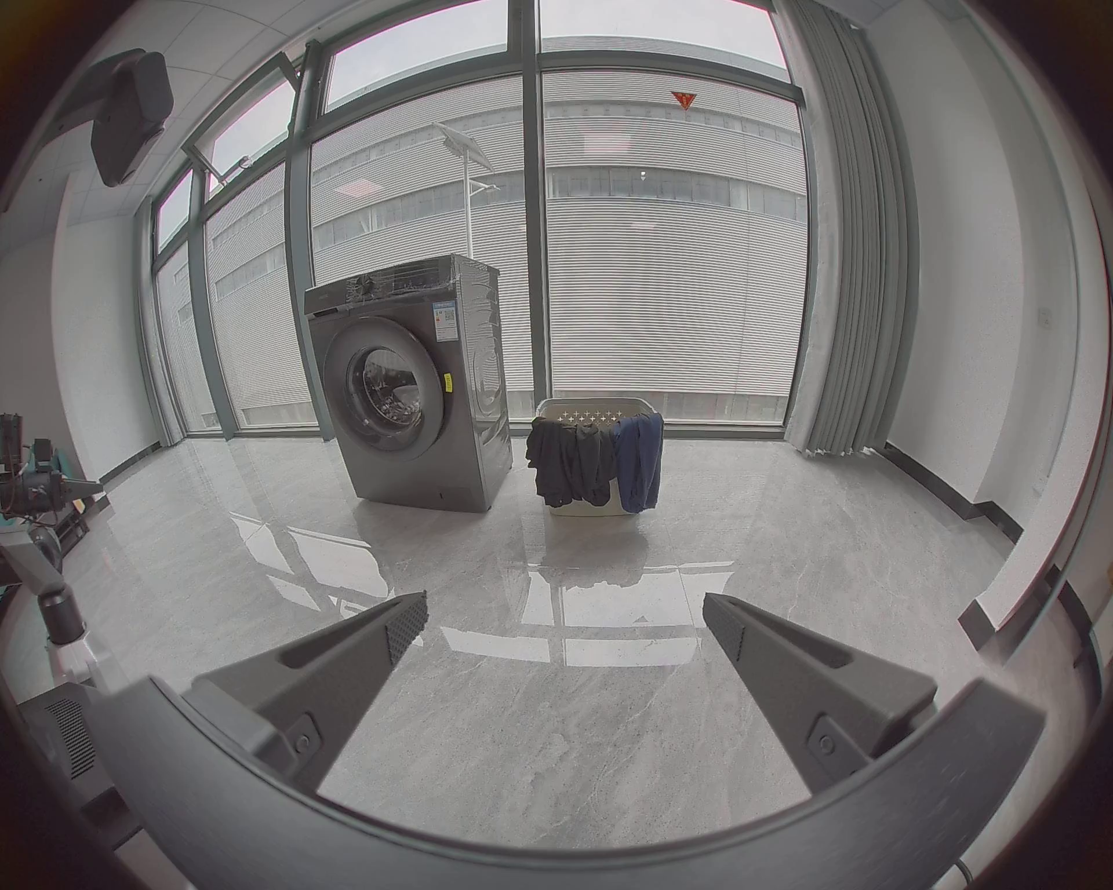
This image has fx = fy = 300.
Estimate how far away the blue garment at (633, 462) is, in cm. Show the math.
True size ≈ 12.9 cm
Endpoints: (615, 462), (660, 462)
Size in the image = 660 - 615 = 45 px
Distance from the camera = focal length · true size / size in the image = 300 · 12.9 / 45 = 86.0 cm
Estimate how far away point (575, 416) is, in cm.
110.3
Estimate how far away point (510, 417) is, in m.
1.701
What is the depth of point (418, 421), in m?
0.883
